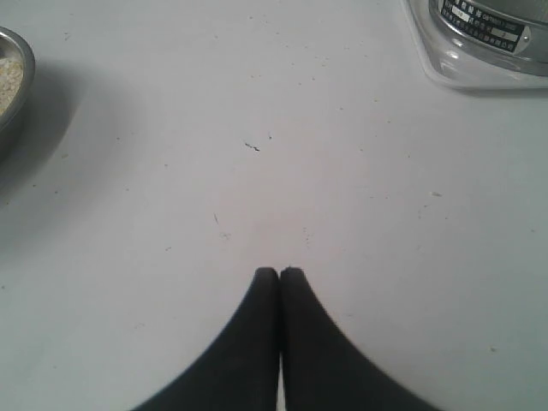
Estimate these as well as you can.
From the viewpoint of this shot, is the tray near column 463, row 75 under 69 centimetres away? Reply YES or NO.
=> YES
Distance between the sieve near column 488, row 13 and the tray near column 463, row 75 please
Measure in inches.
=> 2.0 inches
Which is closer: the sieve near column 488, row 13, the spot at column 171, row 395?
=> The spot at column 171, row 395
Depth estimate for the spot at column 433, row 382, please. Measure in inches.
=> 8.0 inches
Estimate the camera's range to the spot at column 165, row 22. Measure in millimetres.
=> 449 millimetres
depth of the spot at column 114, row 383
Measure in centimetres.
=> 20.9 centimetres
